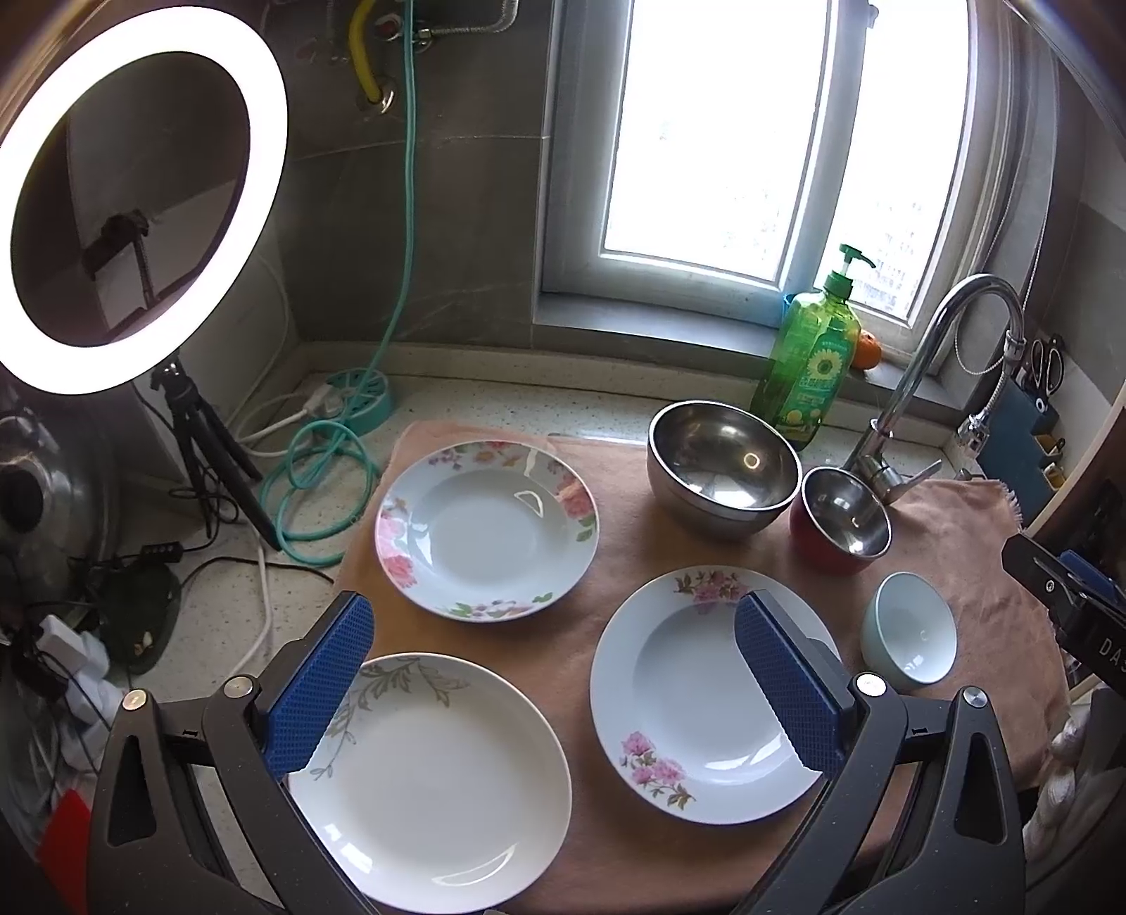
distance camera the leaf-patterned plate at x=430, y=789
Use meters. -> 0.215 meters
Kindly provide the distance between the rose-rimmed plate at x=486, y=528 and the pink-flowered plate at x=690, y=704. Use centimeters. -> 21.9 centimeters
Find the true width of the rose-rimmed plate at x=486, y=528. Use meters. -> 0.179 meters
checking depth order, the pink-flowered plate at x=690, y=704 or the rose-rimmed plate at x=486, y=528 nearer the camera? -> the pink-flowered plate
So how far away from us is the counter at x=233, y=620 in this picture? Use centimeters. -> 30.3 centimeters
